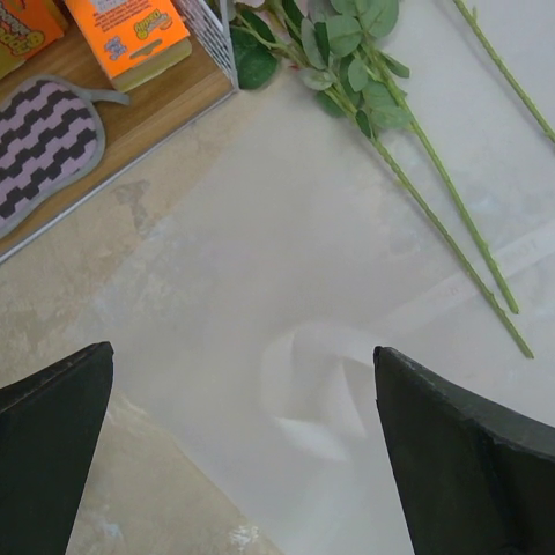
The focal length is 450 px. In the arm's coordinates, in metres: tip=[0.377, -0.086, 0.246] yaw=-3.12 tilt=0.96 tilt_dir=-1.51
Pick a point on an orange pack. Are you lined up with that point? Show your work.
Orange pack: at (126, 34)
Going straight down, the gripper lands at: (264, 343)
Gap right in the image ≈ -0.104 m
Gap up in the image ≈ 0.232 m
Image right, in the arm's axes = (cos(yaw), sin(yaw)) = (cos(-3.12), sin(-3.12)) = (-1.000, -0.022)
Image up, in the arm's axes = (-sin(yaw), cos(yaw)) = (0.022, -1.000)
Move = gap right · image right + gap up · image up = -0.104 · (-1.000, -0.022) + 0.232 · (0.022, -1.000) = (0.109, -0.230) m
Target = tip + move = (0.377, -0.086) + (0.109, -0.230) = (0.486, -0.316) m
Length of the move = √(0.109² + (-0.230)²) = 0.255 m
Lined up (within 0.02 m)? 0.255 ≥ 0.02, so no
